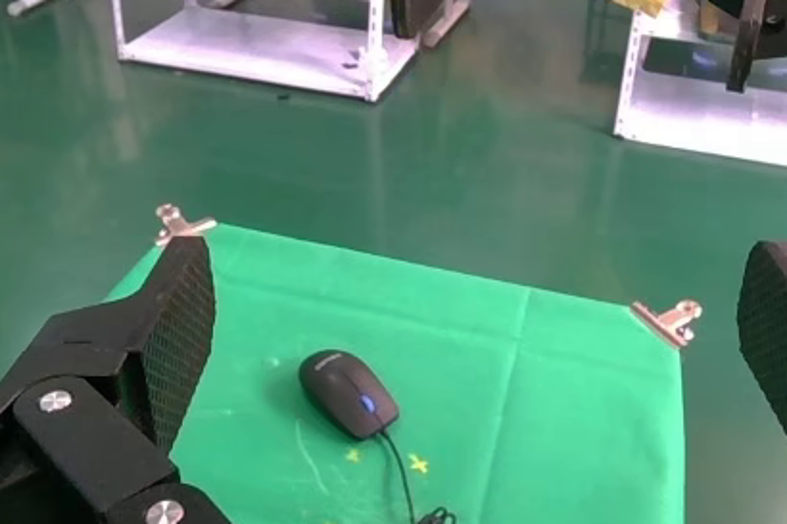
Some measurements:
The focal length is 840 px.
Query: The mouse: how long?
[1] 8.6 in
[2] 5.4 in
[3] 3.4 in
[4] 13.8 in
Result: [3]
Query: Let's figure out how wide the mouse is.
[1] 16.4 in
[2] 4.0 in
[3] 8.1 in
[4] 2.0 in
Result: [4]
